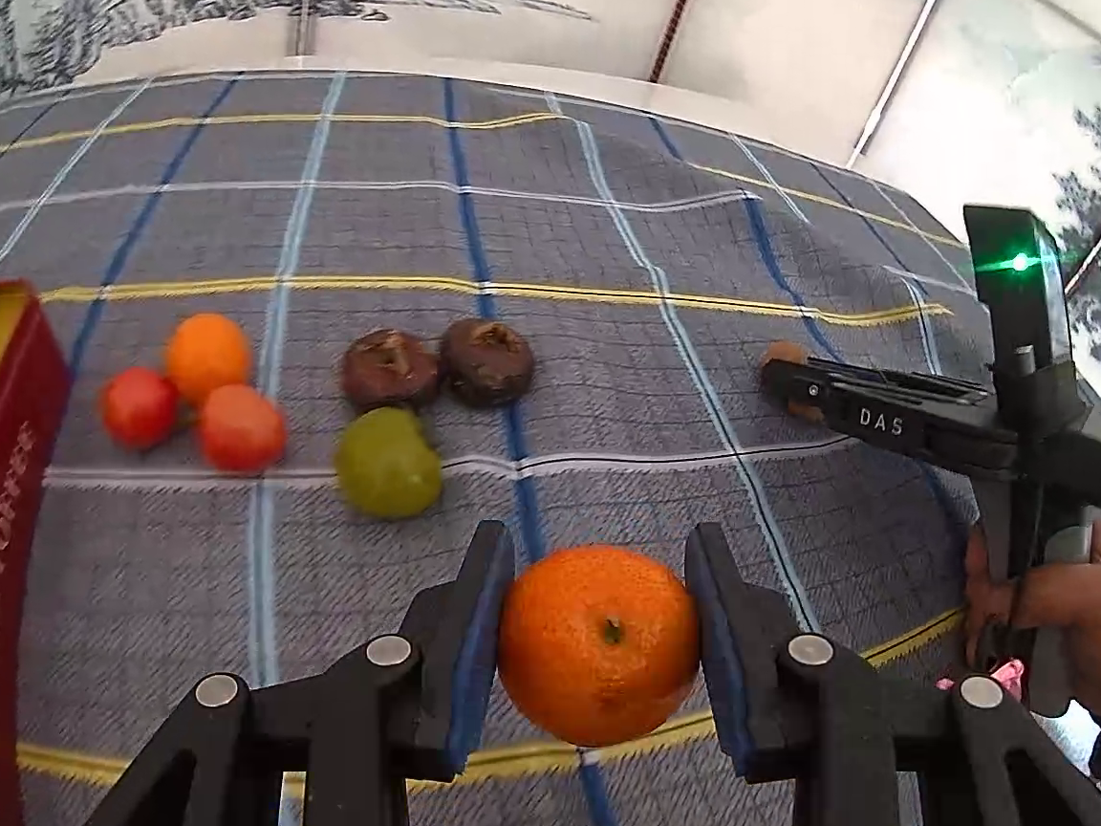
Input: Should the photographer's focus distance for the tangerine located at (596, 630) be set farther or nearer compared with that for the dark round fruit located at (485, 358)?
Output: nearer
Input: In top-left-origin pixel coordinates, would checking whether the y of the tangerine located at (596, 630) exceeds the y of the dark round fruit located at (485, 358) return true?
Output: yes
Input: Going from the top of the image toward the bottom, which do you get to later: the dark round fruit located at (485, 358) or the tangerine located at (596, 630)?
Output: the tangerine
